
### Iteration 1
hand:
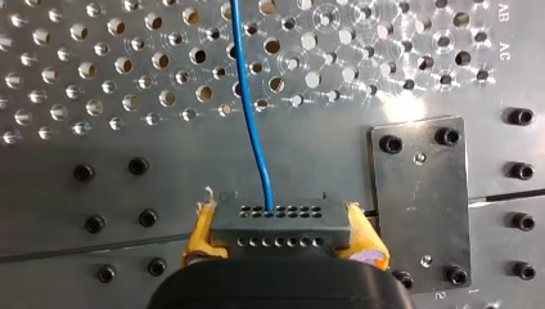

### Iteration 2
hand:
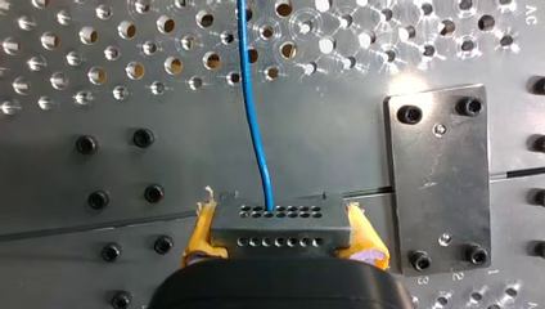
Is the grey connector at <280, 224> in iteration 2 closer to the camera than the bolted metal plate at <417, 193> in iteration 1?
Yes.
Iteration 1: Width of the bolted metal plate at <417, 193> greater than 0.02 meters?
Yes.
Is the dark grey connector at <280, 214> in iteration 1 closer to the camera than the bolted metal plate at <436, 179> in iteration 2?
Yes.
